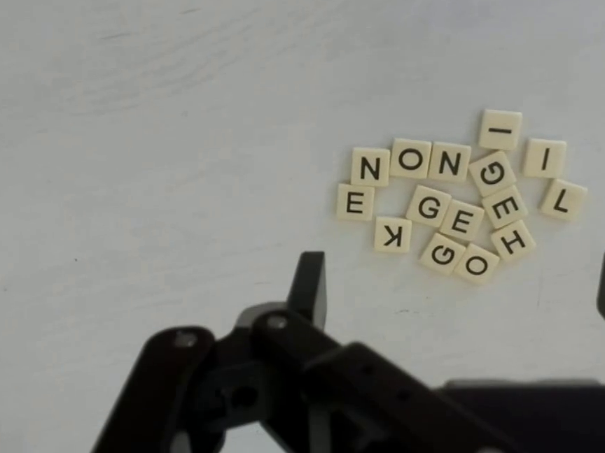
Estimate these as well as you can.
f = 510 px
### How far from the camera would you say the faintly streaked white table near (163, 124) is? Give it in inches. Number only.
9.9

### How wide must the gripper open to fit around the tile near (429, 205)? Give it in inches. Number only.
0.7

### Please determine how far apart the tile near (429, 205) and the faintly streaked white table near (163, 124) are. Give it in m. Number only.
0.138

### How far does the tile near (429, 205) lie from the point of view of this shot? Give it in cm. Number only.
26.2

